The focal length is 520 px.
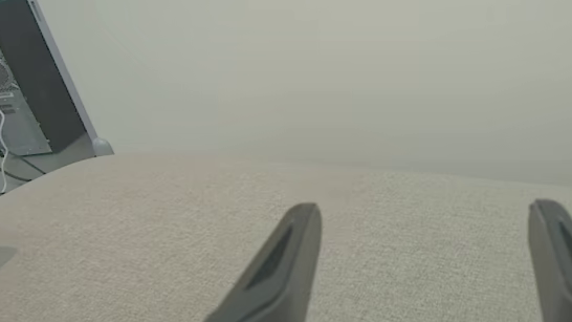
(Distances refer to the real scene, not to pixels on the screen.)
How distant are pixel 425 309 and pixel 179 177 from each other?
34.1 centimetres

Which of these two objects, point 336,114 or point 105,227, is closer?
point 105,227

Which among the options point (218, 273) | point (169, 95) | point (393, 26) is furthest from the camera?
point (169, 95)

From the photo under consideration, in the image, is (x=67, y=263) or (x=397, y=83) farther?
(x=397, y=83)

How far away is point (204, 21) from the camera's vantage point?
2.786ft

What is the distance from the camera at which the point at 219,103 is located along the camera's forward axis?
916 mm

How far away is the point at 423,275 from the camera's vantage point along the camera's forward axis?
12.53 inches

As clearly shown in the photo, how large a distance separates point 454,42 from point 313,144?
0.297 m

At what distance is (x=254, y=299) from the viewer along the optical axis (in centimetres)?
8.4

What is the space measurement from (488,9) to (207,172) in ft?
1.244

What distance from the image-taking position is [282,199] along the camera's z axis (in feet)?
1.523

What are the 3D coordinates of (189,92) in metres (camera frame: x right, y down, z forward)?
(-0.156, -0.114, 0.940)

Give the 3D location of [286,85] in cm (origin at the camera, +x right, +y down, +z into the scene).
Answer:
(0.3, -11.6, 82.5)

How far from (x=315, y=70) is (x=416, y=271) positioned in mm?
503

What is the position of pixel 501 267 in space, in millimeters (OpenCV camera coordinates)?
(133, 68, 304)

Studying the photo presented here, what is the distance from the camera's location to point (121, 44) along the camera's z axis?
96.8 cm

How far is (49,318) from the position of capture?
1.276 feet

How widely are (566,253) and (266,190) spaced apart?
41.4cm

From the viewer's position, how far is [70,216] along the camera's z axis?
1.744ft

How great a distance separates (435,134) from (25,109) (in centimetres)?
140.3

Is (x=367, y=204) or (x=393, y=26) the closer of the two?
(x=367, y=204)

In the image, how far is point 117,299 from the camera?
1.266 feet

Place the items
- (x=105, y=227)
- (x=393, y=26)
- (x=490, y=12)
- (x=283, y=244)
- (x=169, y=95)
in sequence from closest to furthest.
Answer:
(x=283, y=244) → (x=105, y=227) → (x=490, y=12) → (x=393, y=26) → (x=169, y=95)
